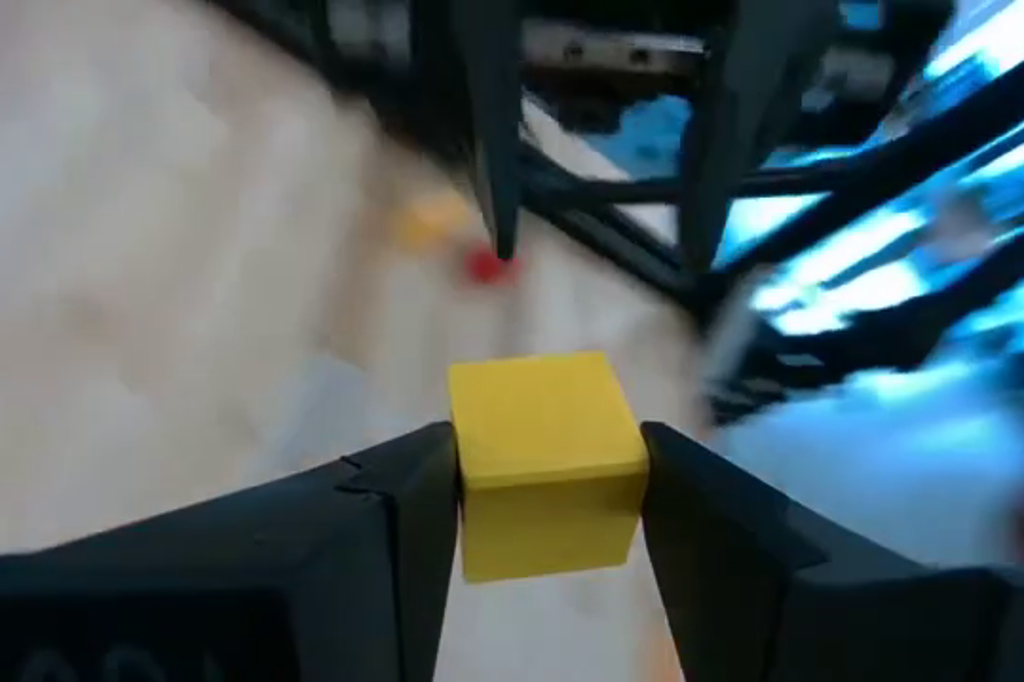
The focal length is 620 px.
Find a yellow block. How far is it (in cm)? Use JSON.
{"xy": [551, 453], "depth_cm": 9.5}
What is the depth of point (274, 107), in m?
0.464
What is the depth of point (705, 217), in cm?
15.1
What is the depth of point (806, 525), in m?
0.068
